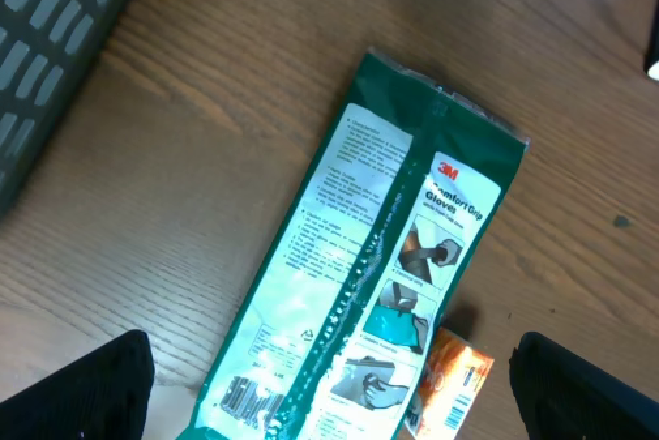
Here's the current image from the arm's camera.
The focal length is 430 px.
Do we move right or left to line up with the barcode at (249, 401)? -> Relative to the end effector, the barcode at (249, 401) falls on the left.
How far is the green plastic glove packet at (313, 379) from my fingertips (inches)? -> Right now, the green plastic glove packet at (313, 379) is 8.0 inches from the gripper tips.
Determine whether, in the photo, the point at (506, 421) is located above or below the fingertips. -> In the photo, the point at (506, 421) is below the fingertips.
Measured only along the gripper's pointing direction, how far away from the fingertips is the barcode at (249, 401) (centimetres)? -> The approach depth from the fingertips to the barcode at (249, 401) is about 12.3 centimetres.
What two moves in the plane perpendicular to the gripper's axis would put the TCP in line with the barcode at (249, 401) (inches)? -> Aligning the claw with the barcode at (249, 401) in the gripper's own frame takes 2.1 inches to the left and 6.6 inches down.
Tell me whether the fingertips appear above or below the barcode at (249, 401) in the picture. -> In the picture, the fingertips are above the barcode at (249, 401).
